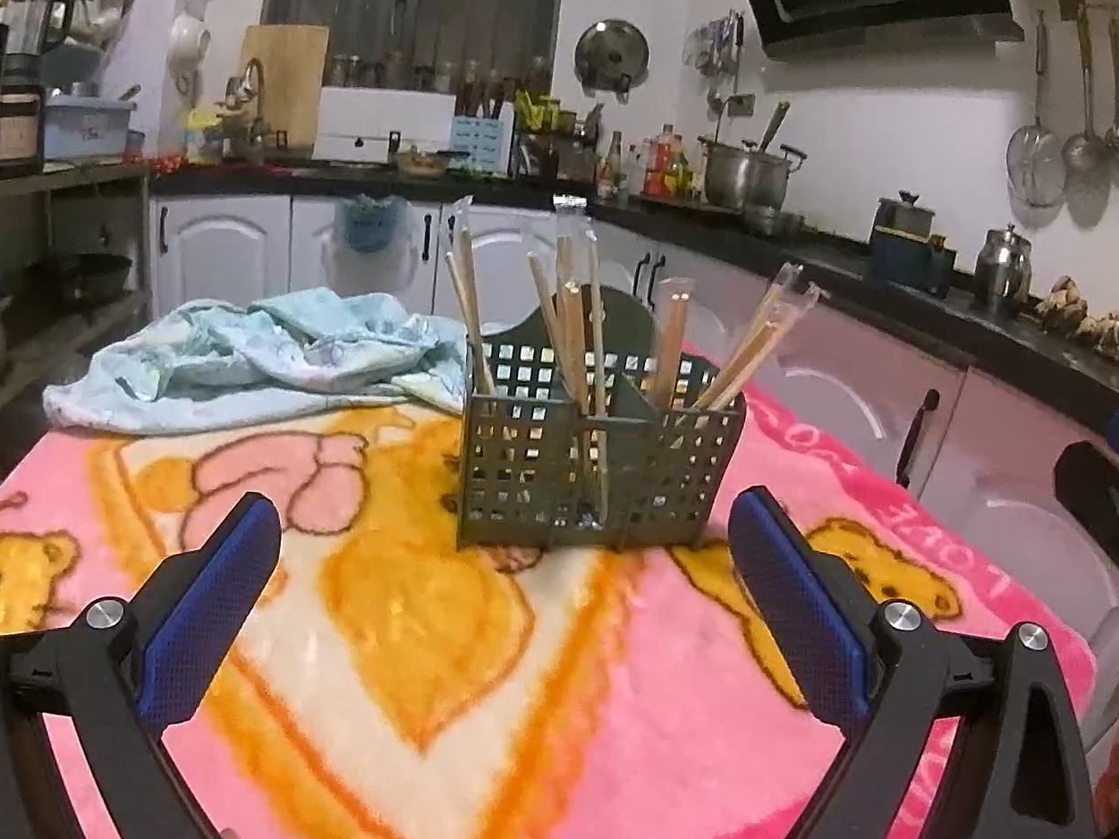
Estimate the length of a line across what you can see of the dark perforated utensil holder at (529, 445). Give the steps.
Actual size ≈ 17.5 cm
Edge pixels: (598, 544), (609, 288)
Size in pixels = √((609 − 598)² + (544 − 288)²) = 256 px
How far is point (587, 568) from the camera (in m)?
0.33
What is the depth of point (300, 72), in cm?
171.9
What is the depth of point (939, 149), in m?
0.89
